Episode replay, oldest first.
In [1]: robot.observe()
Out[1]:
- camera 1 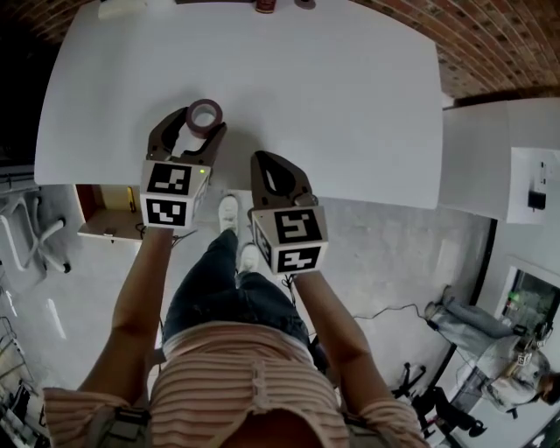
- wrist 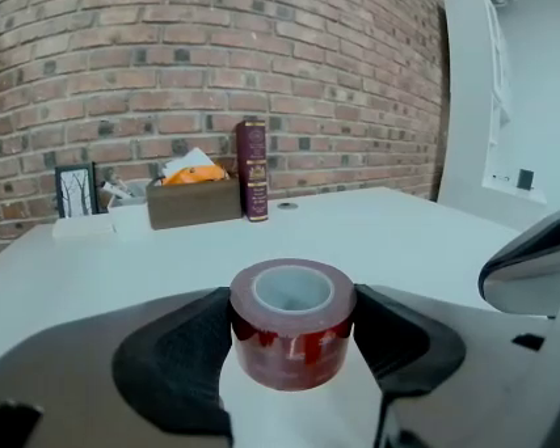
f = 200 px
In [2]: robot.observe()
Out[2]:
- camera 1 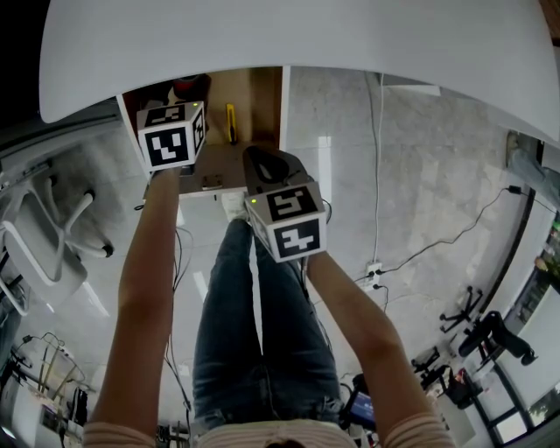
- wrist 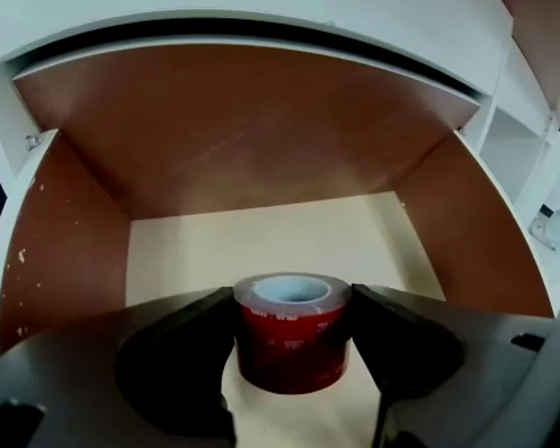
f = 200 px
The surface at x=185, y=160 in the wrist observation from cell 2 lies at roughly 0.102 metres from the camera.
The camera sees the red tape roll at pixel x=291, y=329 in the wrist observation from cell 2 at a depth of 0.077 metres.
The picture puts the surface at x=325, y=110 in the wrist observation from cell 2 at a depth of 0.089 metres.
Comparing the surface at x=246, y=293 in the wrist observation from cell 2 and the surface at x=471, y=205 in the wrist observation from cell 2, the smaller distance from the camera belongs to the surface at x=246, y=293 in the wrist observation from cell 2.
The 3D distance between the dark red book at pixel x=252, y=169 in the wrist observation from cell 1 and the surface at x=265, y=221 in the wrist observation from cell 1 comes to 0.117 metres.
